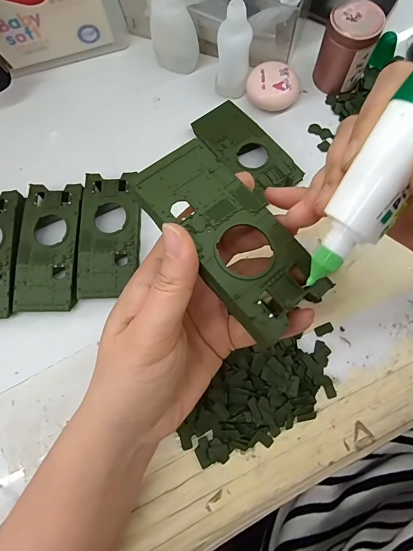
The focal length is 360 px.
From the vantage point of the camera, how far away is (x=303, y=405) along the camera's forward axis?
256 mm

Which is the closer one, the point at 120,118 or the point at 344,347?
the point at 344,347

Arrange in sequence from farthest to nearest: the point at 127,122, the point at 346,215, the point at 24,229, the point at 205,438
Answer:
1. the point at 127,122
2. the point at 24,229
3. the point at 205,438
4. the point at 346,215

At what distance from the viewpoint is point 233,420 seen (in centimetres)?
25.5

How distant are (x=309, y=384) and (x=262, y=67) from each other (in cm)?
27.9

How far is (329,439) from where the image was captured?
10.16 inches

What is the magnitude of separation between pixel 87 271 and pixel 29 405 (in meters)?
0.107

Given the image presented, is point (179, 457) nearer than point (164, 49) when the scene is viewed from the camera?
Yes

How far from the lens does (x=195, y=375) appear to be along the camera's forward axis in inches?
8.04

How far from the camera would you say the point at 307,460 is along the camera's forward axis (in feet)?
0.840

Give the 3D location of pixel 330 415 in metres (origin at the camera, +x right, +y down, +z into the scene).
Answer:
(0.090, 0.101, 0.262)

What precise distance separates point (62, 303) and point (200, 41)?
277 millimetres

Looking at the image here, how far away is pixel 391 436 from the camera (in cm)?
25.6

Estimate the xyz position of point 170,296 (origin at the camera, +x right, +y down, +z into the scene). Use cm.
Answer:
(-1.6, 0.9, 16.2)

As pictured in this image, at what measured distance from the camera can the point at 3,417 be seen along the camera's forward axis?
27.8cm

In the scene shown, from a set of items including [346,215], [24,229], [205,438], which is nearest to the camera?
[346,215]

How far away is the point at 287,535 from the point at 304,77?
42.3 centimetres

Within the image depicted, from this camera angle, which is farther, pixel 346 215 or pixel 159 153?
pixel 159 153

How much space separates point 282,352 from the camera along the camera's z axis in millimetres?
262

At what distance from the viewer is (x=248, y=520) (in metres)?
0.251

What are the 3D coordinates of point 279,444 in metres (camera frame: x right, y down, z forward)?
(0.053, 0.119, 0.260)

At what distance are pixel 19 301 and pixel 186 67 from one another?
0.263m

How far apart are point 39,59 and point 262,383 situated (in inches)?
14.34
